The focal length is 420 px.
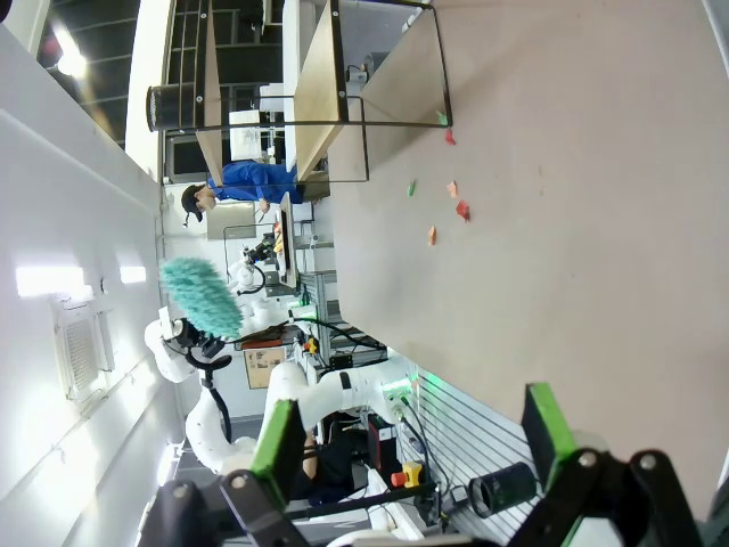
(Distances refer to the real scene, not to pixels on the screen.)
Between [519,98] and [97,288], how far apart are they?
3851 millimetres

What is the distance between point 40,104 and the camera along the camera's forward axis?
6.885ft

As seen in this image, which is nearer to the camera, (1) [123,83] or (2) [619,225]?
(2) [619,225]

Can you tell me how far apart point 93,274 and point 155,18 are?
3.40 m

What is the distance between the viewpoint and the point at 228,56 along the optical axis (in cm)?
499.3

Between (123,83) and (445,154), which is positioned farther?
(123,83)

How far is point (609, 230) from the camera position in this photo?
0.976ft

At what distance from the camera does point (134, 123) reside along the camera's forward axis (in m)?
4.33

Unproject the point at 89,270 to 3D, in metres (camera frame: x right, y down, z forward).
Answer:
(-2.362, -0.136, 3.133)

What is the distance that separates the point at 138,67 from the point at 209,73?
507.3 cm

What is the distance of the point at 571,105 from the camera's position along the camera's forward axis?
0.32 metres

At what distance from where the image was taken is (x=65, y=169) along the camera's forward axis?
2653 mm

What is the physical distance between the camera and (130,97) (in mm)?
4217

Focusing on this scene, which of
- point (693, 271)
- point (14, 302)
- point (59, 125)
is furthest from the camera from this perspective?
point (59, 125)

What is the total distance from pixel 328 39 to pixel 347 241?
761 mm

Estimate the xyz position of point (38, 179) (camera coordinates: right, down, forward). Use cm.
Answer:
(-224.9, -75.0, 223.6)

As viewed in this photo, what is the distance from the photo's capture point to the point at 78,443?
2.49m

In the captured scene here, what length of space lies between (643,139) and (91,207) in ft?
13.20

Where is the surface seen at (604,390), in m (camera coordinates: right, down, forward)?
(0.217, 0.092, 0.313)

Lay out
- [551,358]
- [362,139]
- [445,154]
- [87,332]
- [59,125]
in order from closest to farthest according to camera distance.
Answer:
1. [551,358]
2. [445,154]
3. [362,139]
4. [59,125]
5. [87,332]

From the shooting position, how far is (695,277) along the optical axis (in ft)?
0.71

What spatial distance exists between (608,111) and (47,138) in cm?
333.2

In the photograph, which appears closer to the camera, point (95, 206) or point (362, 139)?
point (362, 139)
